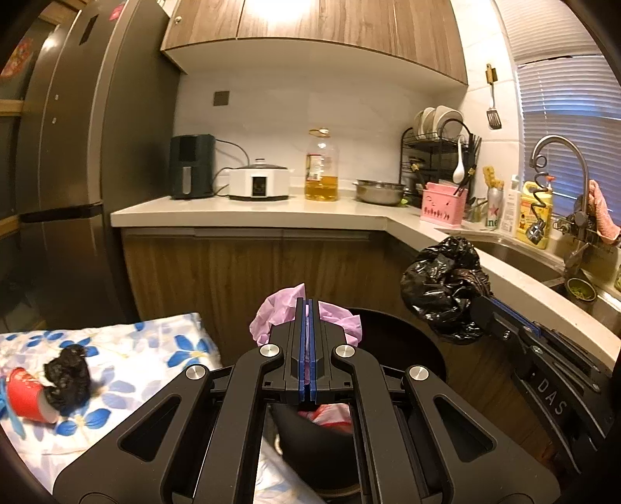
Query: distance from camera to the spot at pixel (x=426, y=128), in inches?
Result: 37.1 inches.
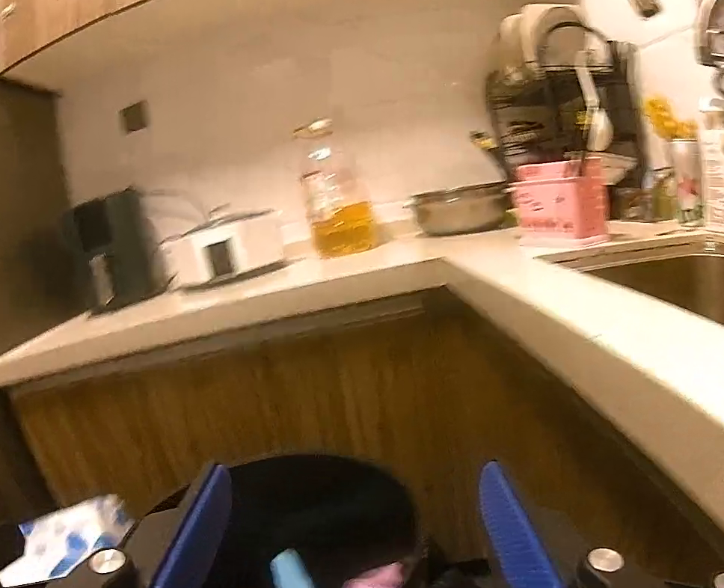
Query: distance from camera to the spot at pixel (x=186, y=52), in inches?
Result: 47.0 inches.
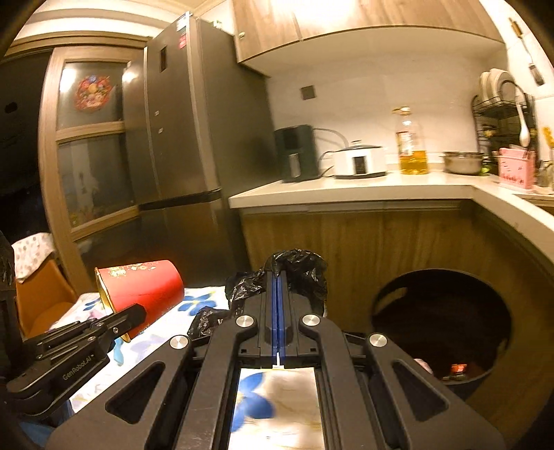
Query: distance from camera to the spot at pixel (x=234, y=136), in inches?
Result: 37.6 inches.
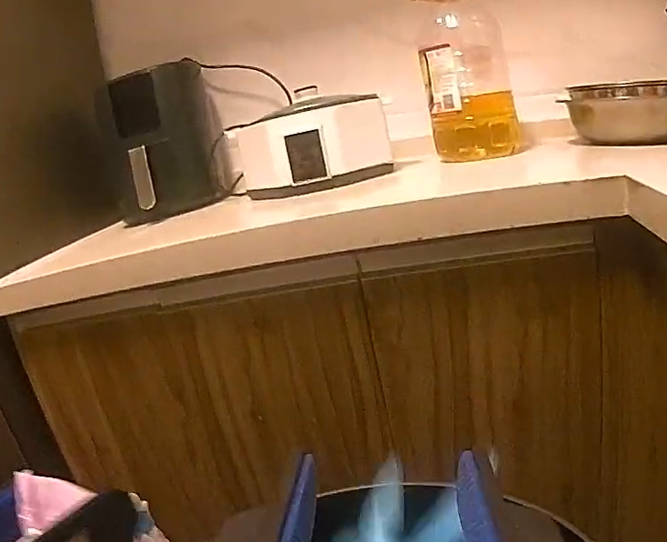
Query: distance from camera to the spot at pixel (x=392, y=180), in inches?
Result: 33.6 inches.
